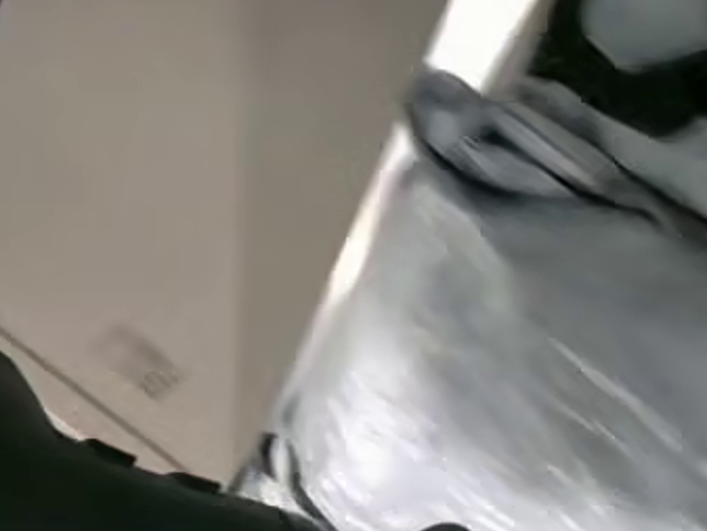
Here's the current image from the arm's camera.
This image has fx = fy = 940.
From where this photo was taken, how far away is the spot at pixel (332, 80)?
1) 189.8 centimeters
2) 89.9 centimeters
2

What distance is the spot at pixel (45, 76) from the camera at?
1) 85.0 centimeters
2) 558.0 centimeters
3) 159.2 centimeters
4) 298.1 centimeters
1

So how far away from us is the spot at pixel (340, 43) in this picture?
1) 62.4 centimeters
2) 91.8 centimeters
3) 42.5 centimeters
2

Give me the direct distance from the spot at pixel (332, 80) to the spot at pixel (238, 336).
1) 26.7 centimeters
2) 40.6 centimeters
1

For this image, determine the depth of the spot at pixel (238, 336).
1) 50.2 centimeters
2) 121.1 centimeters
3) 78.0 centimeters
3

What's the 3D distance the spot at pixel (208, 418) to the spot at pixel (340, 43)?
1) 18.7 centimeters
2) 158.2 centimeters
3) 38.2 centimeters
4) 77.7 centimeters
3

what is distance of the spot at pixel (208, 418) to the camera
1) 145.6 centimeters
2) 74.7 centimeters
3) 38.3 centimeters
4) 19.7 centimeters
2

